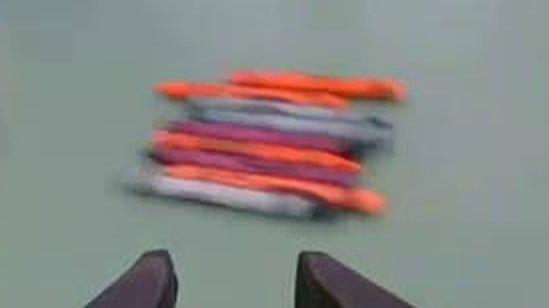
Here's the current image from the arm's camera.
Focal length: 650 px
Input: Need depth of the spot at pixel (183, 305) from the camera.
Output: About 9.6 in.
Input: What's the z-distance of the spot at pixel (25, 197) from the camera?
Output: About 11.3 in.
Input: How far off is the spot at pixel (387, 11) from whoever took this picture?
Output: About 15.1 in.
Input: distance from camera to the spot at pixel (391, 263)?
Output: About 10.1 in.
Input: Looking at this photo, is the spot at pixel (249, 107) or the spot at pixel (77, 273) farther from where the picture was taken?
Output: The spot at pixel (249, 107).
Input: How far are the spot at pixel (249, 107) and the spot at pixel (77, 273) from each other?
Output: About 4.5 in.
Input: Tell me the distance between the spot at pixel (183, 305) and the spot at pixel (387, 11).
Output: About 8.7 in.
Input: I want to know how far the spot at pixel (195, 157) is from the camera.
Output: About 11.5 in.
